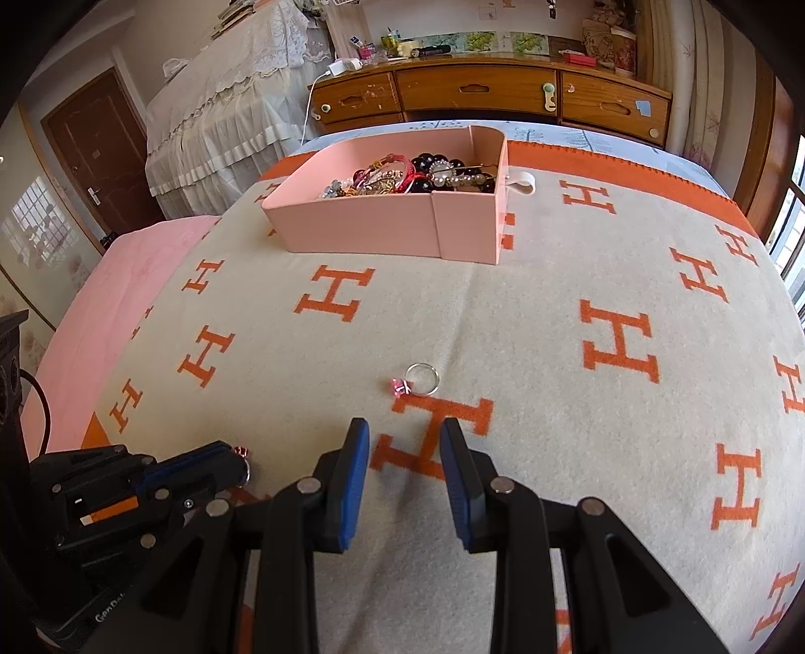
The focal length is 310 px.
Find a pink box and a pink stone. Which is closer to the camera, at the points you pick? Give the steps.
Pink box: at (383, 228), depth ≈ 18.3 cm
Pink stone: at (421, 379), depth ≈ 14.7 cm
Comparison: 14.7 < 18.3
Closer: pink stone
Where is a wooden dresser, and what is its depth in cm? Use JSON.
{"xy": [482, 93], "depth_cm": 64.6}
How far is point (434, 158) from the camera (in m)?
0.210
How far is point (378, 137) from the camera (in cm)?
24.1
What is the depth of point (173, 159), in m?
1.117
